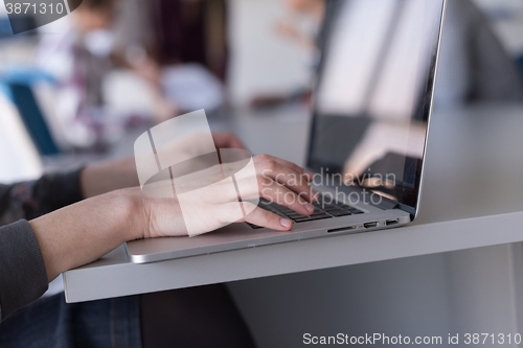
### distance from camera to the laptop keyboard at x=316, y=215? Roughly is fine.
57 cm

